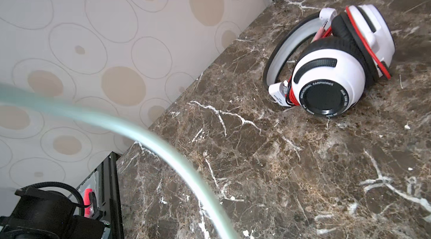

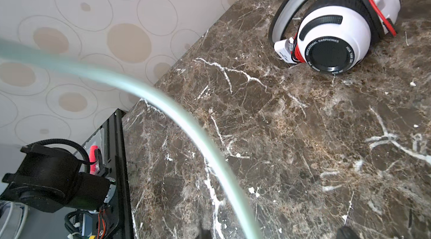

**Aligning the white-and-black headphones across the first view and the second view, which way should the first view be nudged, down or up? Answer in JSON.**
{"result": "up"}

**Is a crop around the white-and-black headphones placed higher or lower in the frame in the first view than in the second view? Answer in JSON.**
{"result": "lower"}

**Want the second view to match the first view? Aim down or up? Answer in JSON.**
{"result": "up"}

